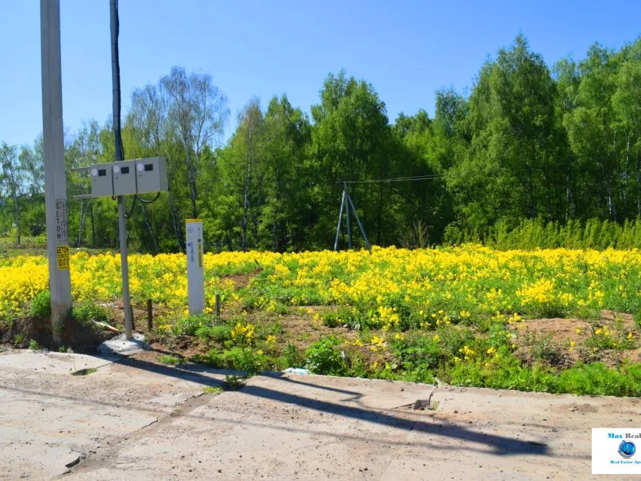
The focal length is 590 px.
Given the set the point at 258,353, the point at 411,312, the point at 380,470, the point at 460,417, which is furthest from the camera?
the point at 411,312

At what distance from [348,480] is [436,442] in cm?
99

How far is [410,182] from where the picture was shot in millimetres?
49250

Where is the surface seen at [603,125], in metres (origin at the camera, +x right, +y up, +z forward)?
(18.70, 7.59, 39.56)

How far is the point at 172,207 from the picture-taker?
152 feet

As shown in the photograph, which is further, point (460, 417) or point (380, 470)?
point (460, 417)

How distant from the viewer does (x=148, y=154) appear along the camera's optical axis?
44.8 metres

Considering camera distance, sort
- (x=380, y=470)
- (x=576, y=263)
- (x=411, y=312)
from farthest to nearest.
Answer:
(x=576, y=263) > (x=411, y=312) > (x=380, y=470)

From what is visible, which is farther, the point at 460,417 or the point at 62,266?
the point at 62,266

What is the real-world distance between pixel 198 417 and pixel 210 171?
1756 inches

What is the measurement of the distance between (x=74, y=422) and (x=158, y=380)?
57.1 inches

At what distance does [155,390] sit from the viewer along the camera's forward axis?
656cm

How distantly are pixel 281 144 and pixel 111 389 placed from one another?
4123 centimetres

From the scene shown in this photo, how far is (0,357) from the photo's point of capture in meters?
8.30

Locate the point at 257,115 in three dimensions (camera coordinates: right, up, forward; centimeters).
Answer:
(-486, 960, 4532)

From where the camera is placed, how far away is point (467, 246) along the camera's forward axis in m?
22.3

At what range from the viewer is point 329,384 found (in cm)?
658

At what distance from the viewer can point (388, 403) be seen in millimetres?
5831

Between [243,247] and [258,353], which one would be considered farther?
[243,247]

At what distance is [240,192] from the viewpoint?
154 feet

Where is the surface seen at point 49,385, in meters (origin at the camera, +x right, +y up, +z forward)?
(-3.17, -1.70, 6.87)

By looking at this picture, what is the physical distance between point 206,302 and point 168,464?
6163mm

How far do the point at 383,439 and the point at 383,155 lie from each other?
44161 millimetres
